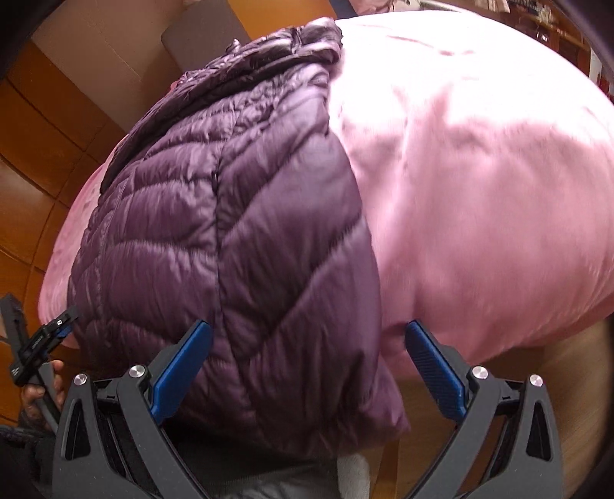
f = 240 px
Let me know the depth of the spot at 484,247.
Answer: 0.100 meters.
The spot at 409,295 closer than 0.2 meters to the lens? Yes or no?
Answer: Yes.
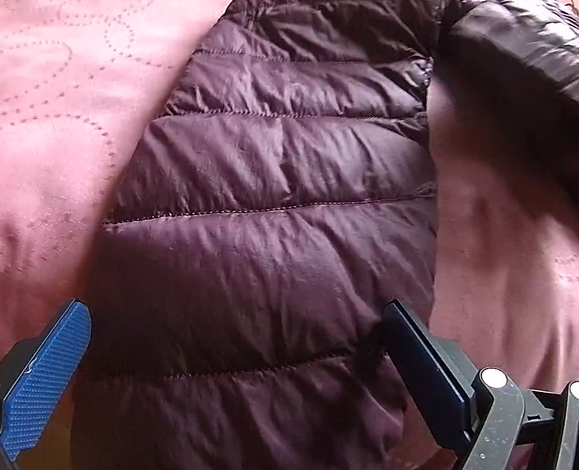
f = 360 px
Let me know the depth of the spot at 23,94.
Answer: 0.185 meters.
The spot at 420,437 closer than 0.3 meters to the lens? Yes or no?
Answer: Yes.
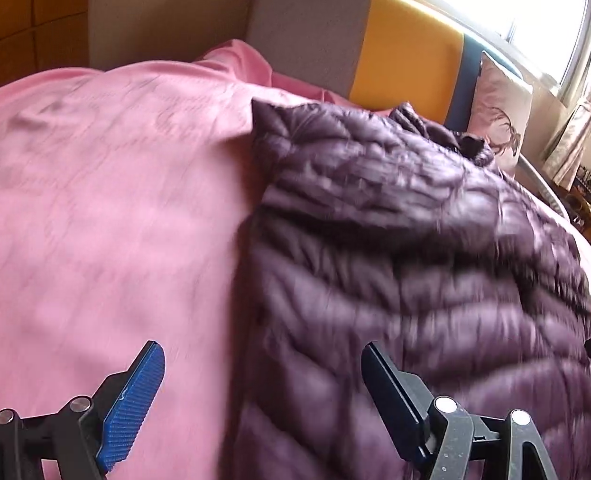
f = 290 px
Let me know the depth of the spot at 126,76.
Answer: 0.382 meters.
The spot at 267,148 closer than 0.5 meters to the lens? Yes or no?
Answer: Yes.
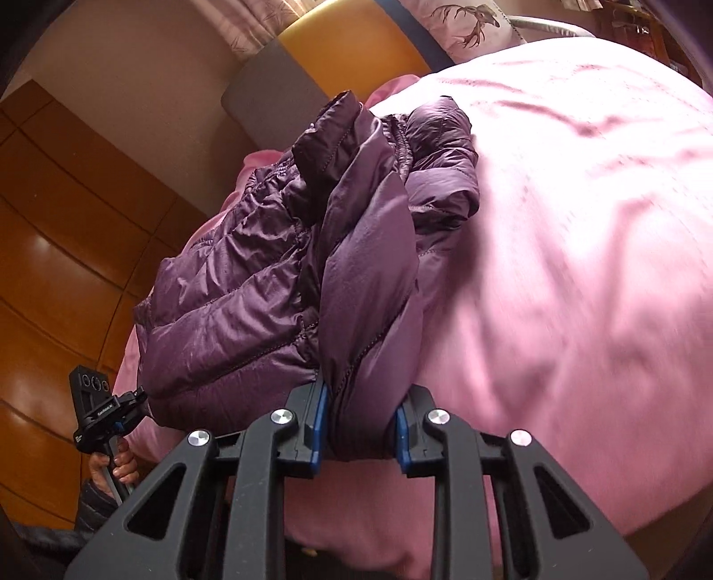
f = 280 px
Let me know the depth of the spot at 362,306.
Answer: 0.101 meters.
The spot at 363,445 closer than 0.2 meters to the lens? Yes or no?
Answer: Yes.
